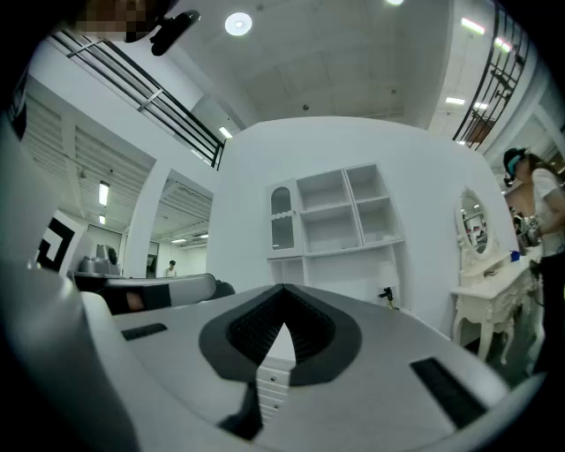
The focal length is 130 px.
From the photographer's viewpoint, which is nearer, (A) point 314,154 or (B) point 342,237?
(B) point 342,237

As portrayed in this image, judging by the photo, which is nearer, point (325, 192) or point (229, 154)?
point (325, 192)

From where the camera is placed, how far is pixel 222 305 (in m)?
0.07

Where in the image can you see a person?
[538, 204]

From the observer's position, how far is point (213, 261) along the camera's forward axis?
157.9 centimetres

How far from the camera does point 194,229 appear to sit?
3.95 m

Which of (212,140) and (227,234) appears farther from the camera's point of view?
(212,140)

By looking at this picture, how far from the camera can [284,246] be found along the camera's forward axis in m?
0.97

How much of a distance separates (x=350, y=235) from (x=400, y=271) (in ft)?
1.58

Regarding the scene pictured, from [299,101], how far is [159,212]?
196.85 inches

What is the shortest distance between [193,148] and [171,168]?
1067 millimetres

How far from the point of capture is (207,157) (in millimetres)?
2247

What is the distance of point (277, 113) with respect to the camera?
342.9cm

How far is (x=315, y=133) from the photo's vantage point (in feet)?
5.11

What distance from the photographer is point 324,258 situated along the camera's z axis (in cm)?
107.4

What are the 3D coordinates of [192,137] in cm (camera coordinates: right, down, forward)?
(-171.5, -159.2, 197.6)

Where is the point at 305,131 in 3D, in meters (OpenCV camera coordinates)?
(0.293, -1.252, 1.644)

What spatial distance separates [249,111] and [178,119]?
2380 millimetres
